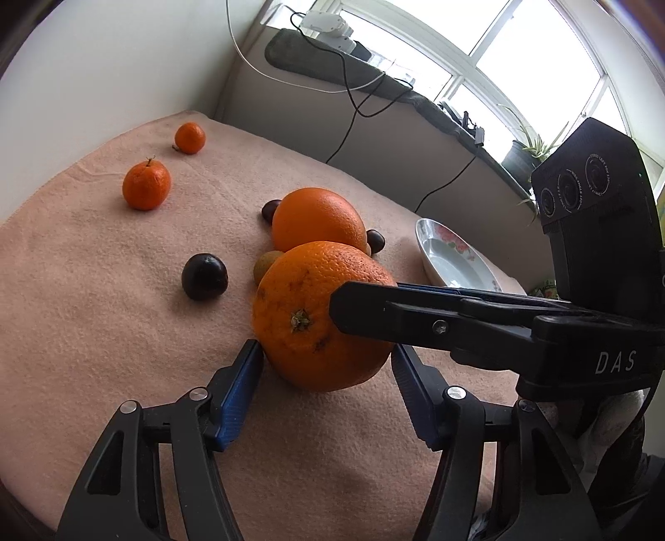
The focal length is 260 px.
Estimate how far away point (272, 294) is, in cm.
10.3
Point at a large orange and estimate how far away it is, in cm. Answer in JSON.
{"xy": [301, 341], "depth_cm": 9.5}
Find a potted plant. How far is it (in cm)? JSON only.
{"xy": [523, 158], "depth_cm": 50.4}
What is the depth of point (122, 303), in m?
0.105
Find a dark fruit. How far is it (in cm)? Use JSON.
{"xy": [204, 273], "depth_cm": 12.6}
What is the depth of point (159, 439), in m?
0.057
